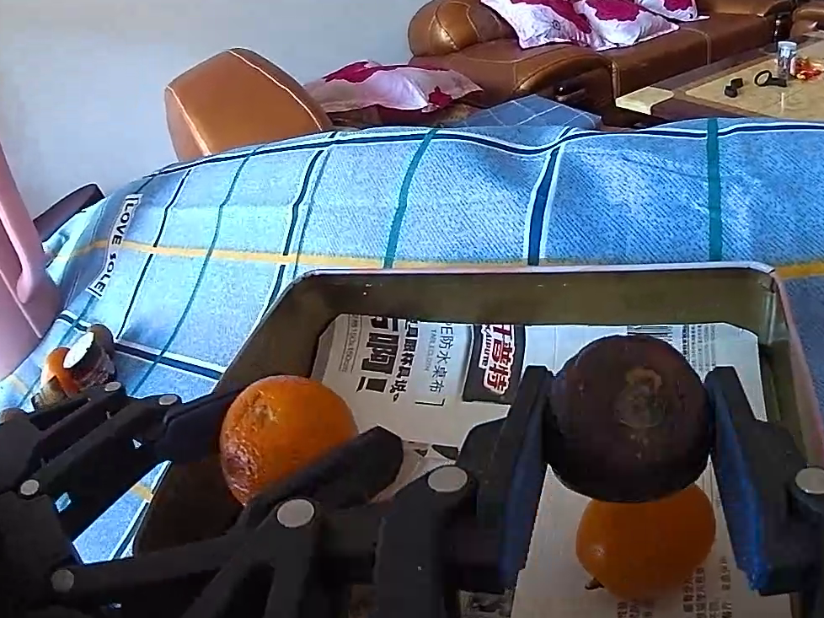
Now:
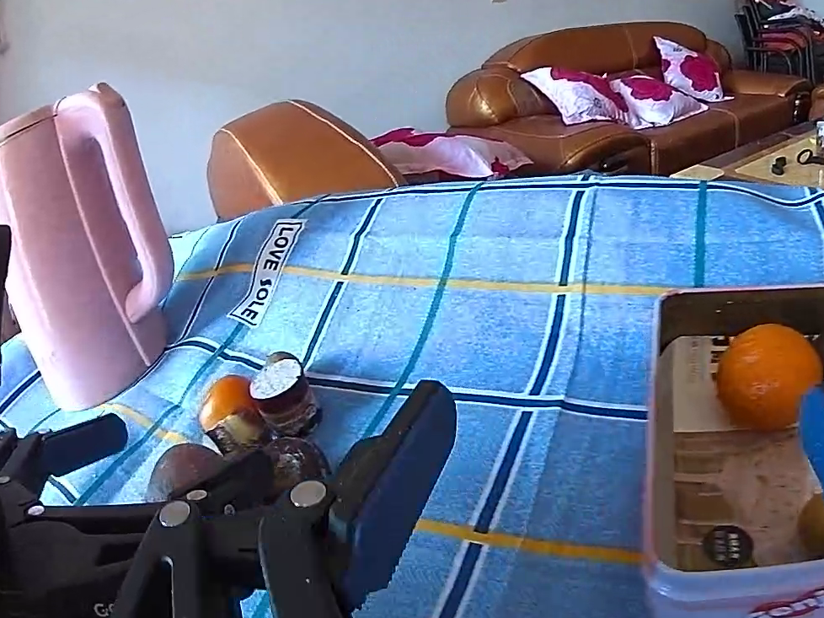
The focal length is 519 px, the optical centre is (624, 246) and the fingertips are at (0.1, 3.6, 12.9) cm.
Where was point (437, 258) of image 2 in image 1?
[210, 228]
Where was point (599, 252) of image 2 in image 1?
[316, 219]
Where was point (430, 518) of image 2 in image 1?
[144, 484]
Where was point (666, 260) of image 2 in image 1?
[366, 227]
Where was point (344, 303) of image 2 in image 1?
[150, 274]
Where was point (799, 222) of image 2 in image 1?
[519, 176]
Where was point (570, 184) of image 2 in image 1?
[318, 143]
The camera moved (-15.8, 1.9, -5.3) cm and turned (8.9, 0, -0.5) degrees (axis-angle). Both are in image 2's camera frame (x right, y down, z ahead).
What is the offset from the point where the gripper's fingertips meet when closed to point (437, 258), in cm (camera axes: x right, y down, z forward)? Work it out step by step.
Same point in image 1: (210, 228)
Lens distortion: too large to triangulate
Depth ≈ 31.8 cm
Right of the camera ≈ -12.0 cm
Down from the camera ≈ 0.8 cm
Offset = (right, down, depth) − fingertips = (-12.0, 0.8, 31.8) − (0.1, 3.6, 12.9) = (-12.1, -2.8, 18.9) cm
Would closing now pinch that exact spot? no
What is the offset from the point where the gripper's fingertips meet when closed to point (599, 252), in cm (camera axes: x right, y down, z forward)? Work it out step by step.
Same point in image 1: (316, 219)
Lens distortion: too large to triangulate
Depth ≈ 30.6 cm
Right of the camera = (x − centre x) × depth / focal length = (599 − 624) × 30.6 / 519 = -1.5 cm
Down from the camera = (y − centre y) × depth / focal length = (252 − 246) × 30.6 / 519 = 0.4 cm
Offset = (right, down, depth) − fingertips = (-1.5, 0.4, 30.6) − (0.1, 3.6, 12.9) = (-1.6, -3.2, 17.7) cm
Would closing now pinch that exact spot? no
